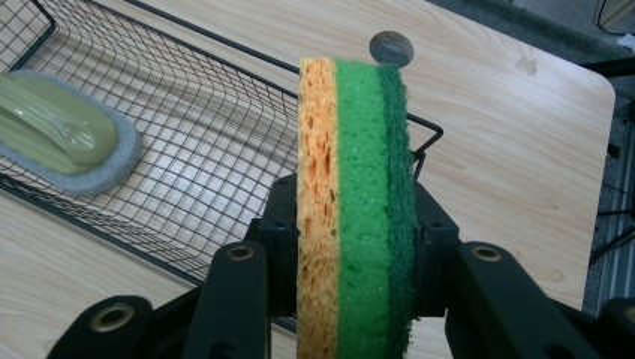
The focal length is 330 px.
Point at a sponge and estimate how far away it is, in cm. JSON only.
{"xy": [355, 198], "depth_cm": 7.6}
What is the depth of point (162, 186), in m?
0.29
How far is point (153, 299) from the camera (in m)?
0.26
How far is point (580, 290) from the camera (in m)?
0.29
